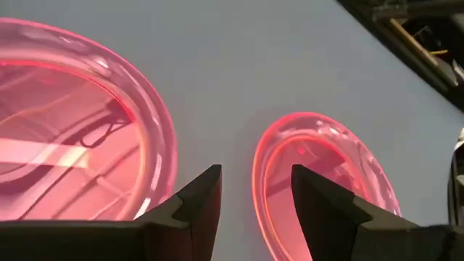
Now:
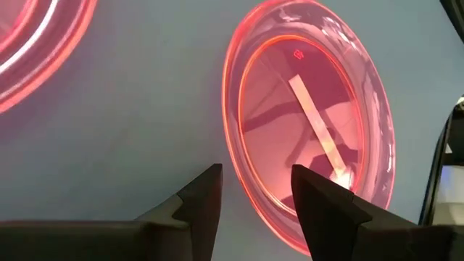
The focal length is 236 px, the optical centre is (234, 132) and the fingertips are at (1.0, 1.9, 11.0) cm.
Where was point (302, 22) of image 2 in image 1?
[303, 129]
